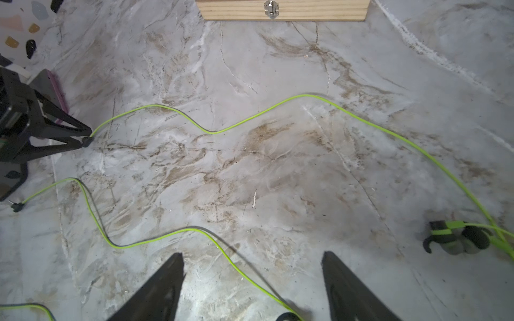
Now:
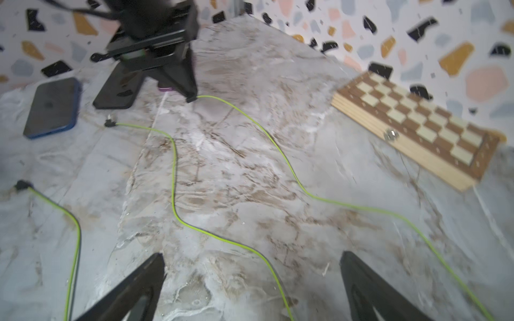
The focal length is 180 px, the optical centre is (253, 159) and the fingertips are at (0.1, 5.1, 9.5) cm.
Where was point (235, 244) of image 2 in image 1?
[170, 235]
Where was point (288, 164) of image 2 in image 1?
[189, 121]
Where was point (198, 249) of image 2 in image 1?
[143, 259]
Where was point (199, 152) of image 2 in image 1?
[105, 174]
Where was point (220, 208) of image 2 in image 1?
[146, 212]
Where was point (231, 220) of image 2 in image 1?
[159, 215]
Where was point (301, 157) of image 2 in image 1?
[197, 105]
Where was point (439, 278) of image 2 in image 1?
[359, 133]
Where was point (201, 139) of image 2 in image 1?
[101, 159]
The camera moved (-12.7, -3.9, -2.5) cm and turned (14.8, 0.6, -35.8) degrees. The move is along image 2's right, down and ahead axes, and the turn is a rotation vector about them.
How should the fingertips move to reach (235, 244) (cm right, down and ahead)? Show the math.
Match in image 1: (170, 235)
Lens distortion: small
With the camera's turn undone = (170, 235) rotated by (-14.8, -0.6, 35.8) degrees = (111, 219)
Shift in x = 111 - 235 = -124 px
Pixels from centre = 111 - 253 = -142 px
Depth = (focal length · move right - pixels from centre · move ahead) / shift = (180 · (-12.7) - (-142) · (-2.5)) / (-124) = (-2286 - 355) / (-124) = -2641 / (-124) = 21.3 cm
Right of the camera ≈ -2.1 cm
Down from the camera ≈ 9.4 cm
Offset = (right, down, depth) - fingertips = (-2.1, 9.4, 21.3) - (0.1, 5.1, 9.5) = (-2.2, 4.3, 11.8) cm
Would the fingertips close on that exact spot? no
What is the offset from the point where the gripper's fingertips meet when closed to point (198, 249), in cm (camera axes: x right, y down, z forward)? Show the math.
Match in image 1: (143, 259)
Lens distortion: small
With the camera's turn undone = (143, 259) rotated by (-14.8, -0.6, 35.8) degrees = (67, 224)
Shift in x = 67 - 198 = -131 px
Pixels from centre = 67 - 253 = -186 px
Depth = (focal length · move right - pixels from centre · move ahead) / shift = (180 · (-12.7) - (-186) · (-2.5)) / (-131) = (-2286 - 465) / (-131) = -2751 / (-131) = 21.0 cm
Right of the camera ≈ -6.4 cm
Down from the camera ≈ 9.8 cm
Offset = (right, down, depth) - fingertips = (-6.4, 9.8, 21.0) - (0.1, 5.1, 9.5) = (-6.5, 4.7, 11.5) cm
Would the fingertips close on that exact spot? no
